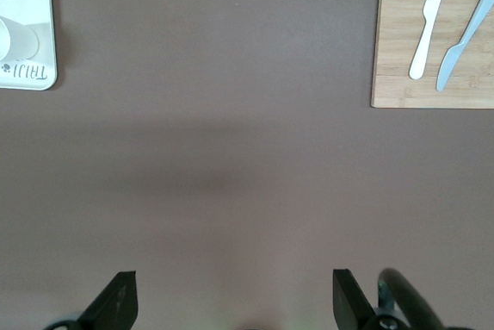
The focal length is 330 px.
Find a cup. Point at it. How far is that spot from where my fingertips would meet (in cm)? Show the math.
Where the fingertips would meet: pixel (234, 275), depth ~ 16.4 cm
Cup: pixel (7, 40), depth ~ 57.7 cm
Forward = object depth - fingertip depth = 57.7 - 16.4 = 41.3 cm
Right of the fingertips ~ -42.6 cm
Down from the fingertips ~ -25.9 cm
Distance = sqrt(forward**2 + right**2 + down**2) = sqrt(41.3**2 + (-42.6)**2 + (-25.9)**2) = 64.7 cm
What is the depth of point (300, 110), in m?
0.598
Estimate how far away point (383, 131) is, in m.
0.602
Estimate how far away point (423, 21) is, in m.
0.549
